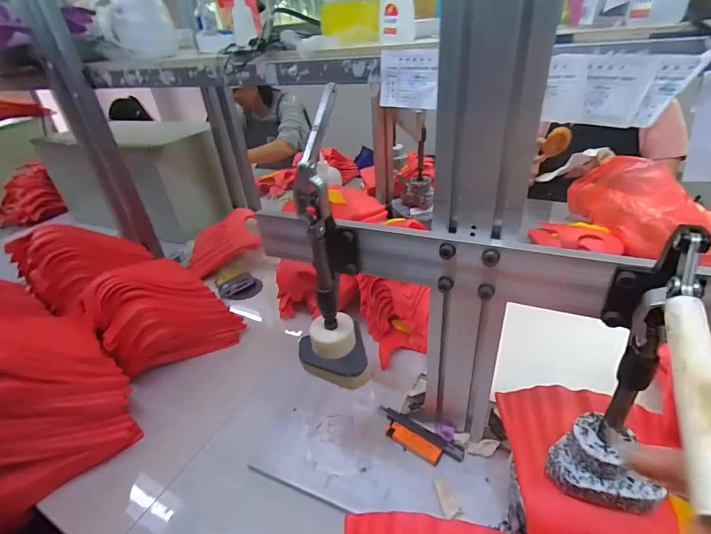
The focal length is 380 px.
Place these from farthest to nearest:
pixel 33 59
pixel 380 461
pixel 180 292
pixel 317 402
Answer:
1. pixel 33 59
2. pixel 180 292
3. pixel 317 402
4. pixel 380 461

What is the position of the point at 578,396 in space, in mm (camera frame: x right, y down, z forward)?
(280, 162, 471)

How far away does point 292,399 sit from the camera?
61.4cm

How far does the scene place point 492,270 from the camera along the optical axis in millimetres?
369

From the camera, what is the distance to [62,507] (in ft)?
1.733

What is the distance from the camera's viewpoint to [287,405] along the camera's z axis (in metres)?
0.606

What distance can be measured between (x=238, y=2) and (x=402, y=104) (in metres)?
0.405

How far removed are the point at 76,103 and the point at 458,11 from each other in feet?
2.703

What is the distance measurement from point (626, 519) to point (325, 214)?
1.322ft

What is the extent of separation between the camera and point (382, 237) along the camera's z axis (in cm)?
39.9

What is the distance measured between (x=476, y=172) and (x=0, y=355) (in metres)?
0.615

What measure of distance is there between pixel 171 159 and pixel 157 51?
1.208 ft

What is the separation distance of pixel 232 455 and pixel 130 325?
26.6 centimetres

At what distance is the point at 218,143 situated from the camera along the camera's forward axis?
1.122 meters

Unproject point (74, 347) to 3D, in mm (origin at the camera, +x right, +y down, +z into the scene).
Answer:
(-432, 124, 578)

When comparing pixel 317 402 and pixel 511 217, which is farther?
pixel 317 402

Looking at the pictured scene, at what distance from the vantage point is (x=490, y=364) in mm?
439

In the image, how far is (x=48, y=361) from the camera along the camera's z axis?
1.739 feet

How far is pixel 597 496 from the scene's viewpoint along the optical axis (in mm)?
352

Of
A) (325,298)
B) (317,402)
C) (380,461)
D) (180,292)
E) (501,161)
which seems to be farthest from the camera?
(180,292)

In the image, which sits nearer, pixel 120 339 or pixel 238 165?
pixel 120 339

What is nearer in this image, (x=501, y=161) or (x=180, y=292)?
(x=501, y=161)

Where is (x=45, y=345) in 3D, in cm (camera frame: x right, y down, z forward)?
(-44.6, 11.4, 54.1)
